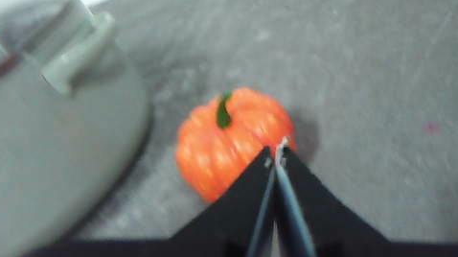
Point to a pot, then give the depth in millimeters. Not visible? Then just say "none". <39, 133>, 297 millimetres
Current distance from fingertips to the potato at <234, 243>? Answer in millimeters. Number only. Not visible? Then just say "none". none
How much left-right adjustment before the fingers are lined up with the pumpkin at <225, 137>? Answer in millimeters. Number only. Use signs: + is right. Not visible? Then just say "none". -32
